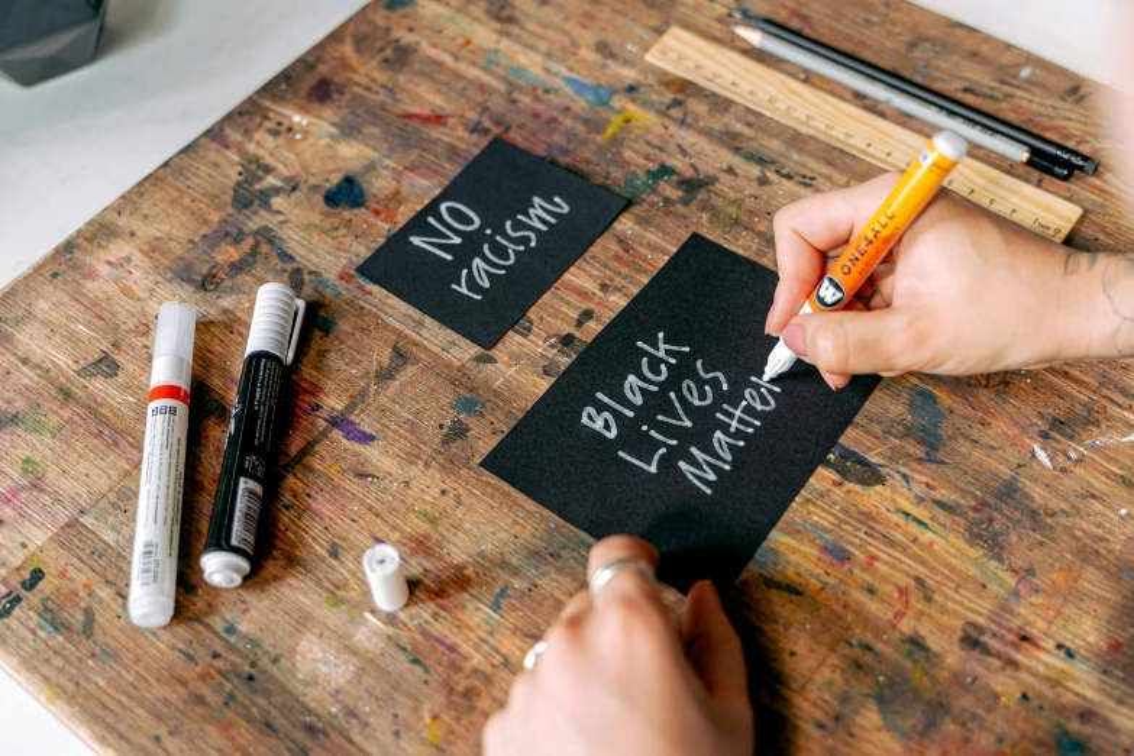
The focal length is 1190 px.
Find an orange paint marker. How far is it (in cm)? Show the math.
Location: (876, 236)
Edge pixels: (763, 378), (958, 138)
Apparent size = √((958 - 763)² + (378 - 138)²) = 309 px
Physical size ≈ 11.5 cm
Depth = focal length × physical size / apparent size = 1190 × 11.5 / 309 = 44.3 cm
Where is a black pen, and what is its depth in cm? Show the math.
Location: (931, 97)
Edge pixels: (735, 10), (1094, 170)
Apparent size = √((1094 - 735)² + (170 - 10)²) = 393 px
Physical size ≈ 18.6 cm
Depth = focal length × physical size / apparent size = 1190 × 18.6 / 393 = 56.3 cm
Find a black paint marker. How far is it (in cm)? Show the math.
Location: (251, 438)
Edge pixels: (222, 585), (283, 284)
Apparent size = √((283 - 222)² + (585 - 284)²) = 307 px
Physical size ≈ 12.3 cm
Depth = focal length × physical size / apparent size = 1190 × 12.3 / 307 = 47.7 cm
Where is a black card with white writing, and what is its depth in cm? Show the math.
Location: (681, 422)
Edge pixels: (562, 517), (774, 343)
Apparent size = √((774 - 562)² + (517 - 343)²) = 274 px
Physical size ≈ 11.2 cm
Depth = focal length × physical size / apparent size = 1190 × 11.2 / 274 = 48.6 cm
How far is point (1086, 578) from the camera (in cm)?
45.2
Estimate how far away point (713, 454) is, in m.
0.481
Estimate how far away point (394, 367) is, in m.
0.507
